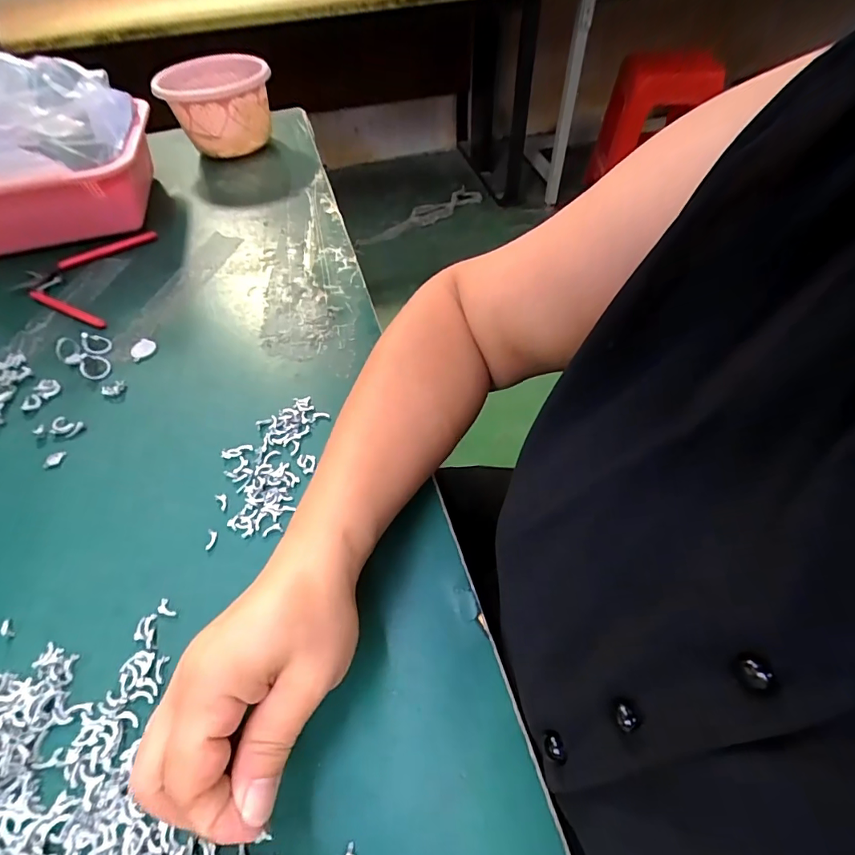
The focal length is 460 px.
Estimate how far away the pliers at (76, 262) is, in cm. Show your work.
Edges: (152, 230), (95, 329)
Actual size across the view ≈ 11.8 cm
Size in pixels = sqrt((152 - 95)^2 + (329 - 230)^2) = 114 px
Depth = focal length * actual size / size in pixels = 460 * 11.8 / 114 = 47.6 cm
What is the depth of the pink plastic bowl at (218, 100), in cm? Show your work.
Edges: (151, 92), (267, 92)
Actual size across the view ≈ 15.7 cm
Size in pixels = 267 - 151 = 116 px
Depth = focal length * actual size / size in pixels = 460 * 15.7 / 116 = 62.3 cm
